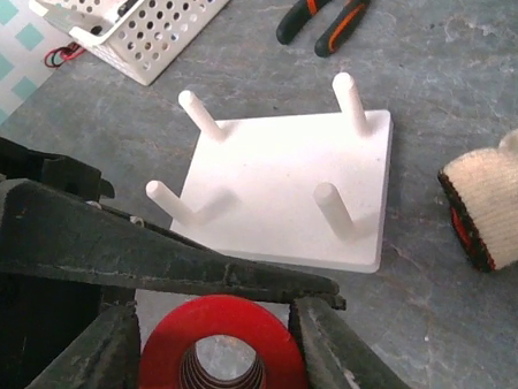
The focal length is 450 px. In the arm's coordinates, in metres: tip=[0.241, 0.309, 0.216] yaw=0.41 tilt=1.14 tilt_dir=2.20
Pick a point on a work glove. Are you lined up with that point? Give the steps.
Work glove: pixel (507, 190)
Spot straight below the gripper: (202, 324)
Error right in the picture ≈ 0.104 m
Error up in the picture ≈ 0.112 m
Picture right, in the arm's axes = (cos(yaw), sin(yaw)) = (cos(0.41), sin(0.41)) = (0.917, 0.399)
Picture up, in the arm's axes = (-sin(yaw), cos(yaw)) = (-0.399, 0.917)
Move = error right × picture right + error up × picture up = 0.104 × (0.917, 0.399) + 0.112 × (-0.399, 0.917) = (0.051, 0.144) m
Target = tip + move = (0.241, 0.309) + (0.051, 0.144) = (0.292, 0.453) m
Distance to move = √(0.051² + 0.144²) = 0.153 m
Lined up (within 0.02 m)? 0.153 ≥ 0.02, so no
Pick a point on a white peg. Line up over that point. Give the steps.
White peg: pixel (190, 103)
Spot straight below the gripper: (202, 324)
Error right in the picture ≈ -0.075 m
Error up in the picture ≈ 0.212 m
Picture right, in the arm's axes = (cos(yaw), sin(yaw)) = (cos(0.41), sin(0.41)) = (0.917, 0.399)
Picture up, in the arm's axes = (-sin(yaw), cos(yaw)) = (-0.399, 0.917)
Move = error right × picture right + error up × picture up = -0.075 × (0.917, 0.399) + 0.212 × (-0.399, 0.917) = (-0.153, 0.164) m
Target = tip + move = (0.241, 0.309) + (-0.153, 0.164) = (0.088, 0.473) m
Distance to move = √((-0.153)² + 0.164²) = 0.224 m
Already lined up (within 0.02 m)? 0.224 ≥ 0.02, so no
